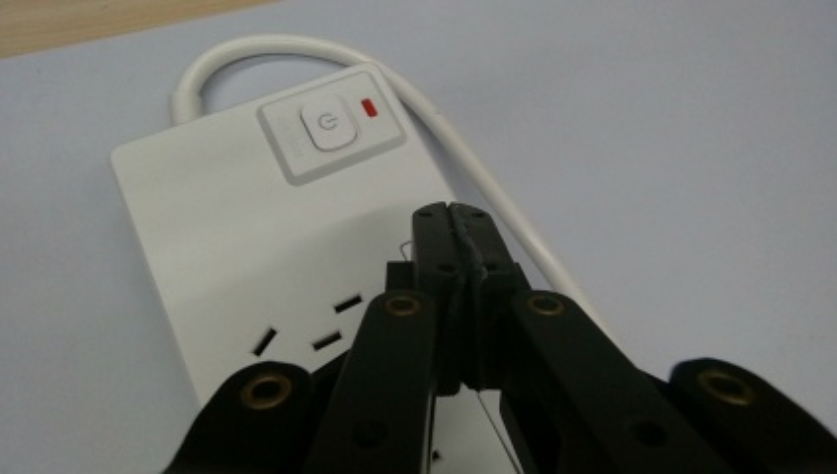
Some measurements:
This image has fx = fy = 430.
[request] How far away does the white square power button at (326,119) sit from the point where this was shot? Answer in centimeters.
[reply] 13.0 centimeters
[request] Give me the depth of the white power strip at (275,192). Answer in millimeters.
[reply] 123 millimeters
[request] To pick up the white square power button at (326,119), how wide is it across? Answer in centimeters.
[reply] 1.4 centimeters
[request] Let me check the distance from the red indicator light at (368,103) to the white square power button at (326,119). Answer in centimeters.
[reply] 1.4 centimeters
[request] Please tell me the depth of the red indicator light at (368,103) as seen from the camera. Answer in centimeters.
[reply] 13.4 centimeters
